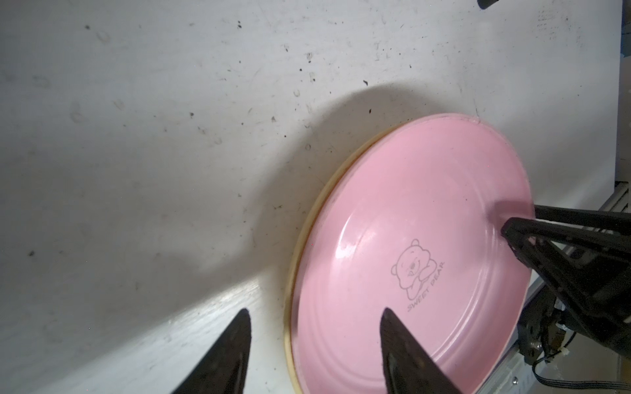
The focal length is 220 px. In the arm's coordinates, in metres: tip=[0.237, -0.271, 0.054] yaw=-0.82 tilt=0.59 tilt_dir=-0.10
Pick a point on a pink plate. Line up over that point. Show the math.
Pink plate: pixel (406, 248)
Going straight down, the gripper lands at: (298, 302)
Offset right in the image ≈ 0.086 m
Offset up in the image ≈ 0.009 m
Image right, in the arm's axes = (cos(yaw), sin(yaw)) = (cos(-0.82), sin(-0.82)) = (0.682, -0.731)
Image up, in the arm's axes = (-sin(yaw), cos(yaw)) = (0.731, 0.682)
Move = offset right × image right + offset up × image up = 0.086 × (0.682, -0.731) + 0.009 × (0.731, 0.682) = (0.065, -0.057) m
Target = tip + move = (0.237, -0.271) + (0.065, -0.057) = (0.302, -0.328) m
Distance to move = √(0.065² + (-0.057)²) = 0.086 m
Lined up already (within 0.02 m)? 0.086 ≥ 0.02, so no
